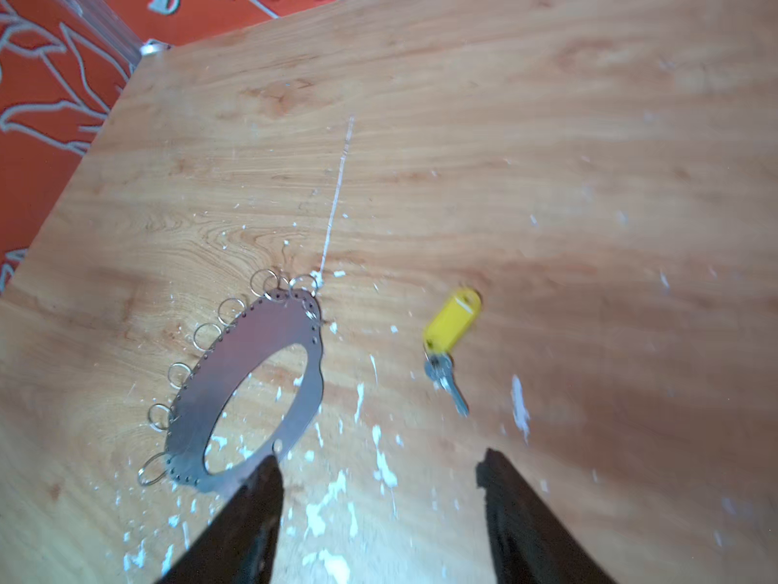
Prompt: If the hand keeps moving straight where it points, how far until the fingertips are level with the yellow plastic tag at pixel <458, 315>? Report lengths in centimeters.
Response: 12.5 cm

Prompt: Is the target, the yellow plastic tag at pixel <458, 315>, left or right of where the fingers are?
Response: right

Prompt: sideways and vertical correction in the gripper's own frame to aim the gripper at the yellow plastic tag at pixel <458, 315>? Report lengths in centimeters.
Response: right 5.3 cm / down 3.0 cm

